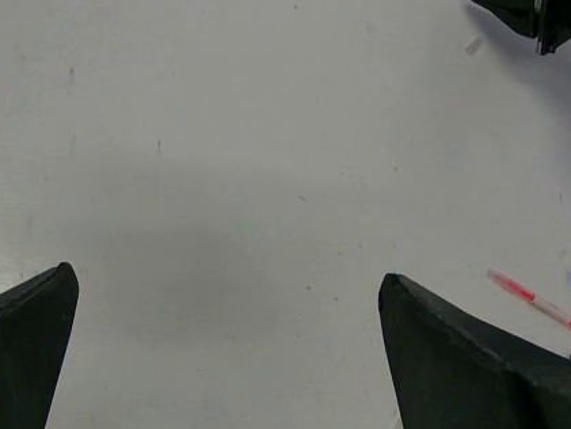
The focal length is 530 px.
How far apart are pixel 468,292 and pixel 421,300 in real space, point to point?
A. 40.5 cm B. 57.6 cm C. 28.5 cm
A
How far apart are pixel 430,266 and pixel 324,409 in real space, point to point?
A. 8.1 cm B. 16.5 cm
B
How far apart are pixel 308,49 and pixel 483,208 in real space, point to point?
A. 35.3 cm B. 15.3 cm C. 23.2 cm
C
So is pixel 324,409 further from the camera than 16 cm, would you say?
A. No B. Yes
B
Depth of pixel 430,266 from the viewer?
A. 229.0 cm B. 22.7 cm C. 106.0 cm D. 49.0 cm
D
